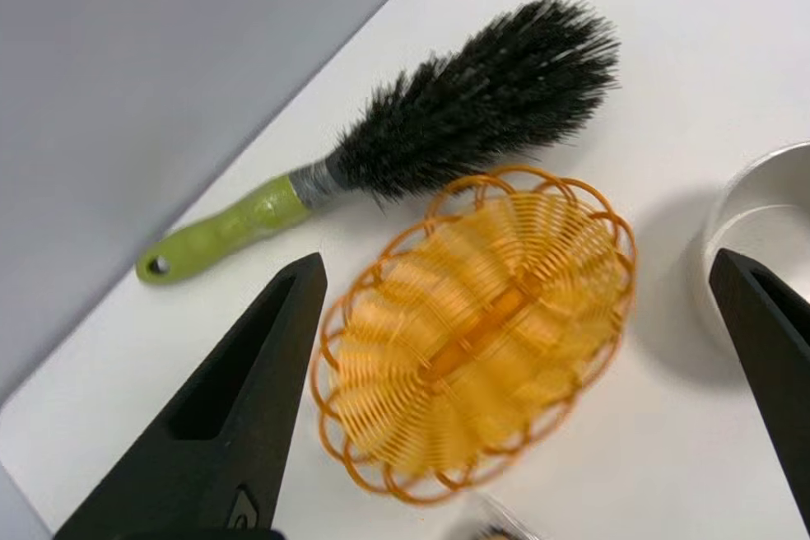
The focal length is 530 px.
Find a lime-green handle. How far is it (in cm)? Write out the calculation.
Position in the image: (269, 211)
Opposite edges: (137, 275), (297, 195)
Size in pixels = sqrt((297 - 137)**2 + (275 - 195)**2) = 179 px
Physical size ~ 11.4 cm
Depth = focal length * physical size / size in pixels = 530 * 11.4 / 179 = 33.8 cm
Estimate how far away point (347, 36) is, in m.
0.358
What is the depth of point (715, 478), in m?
0.284
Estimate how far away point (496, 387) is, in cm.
27.7
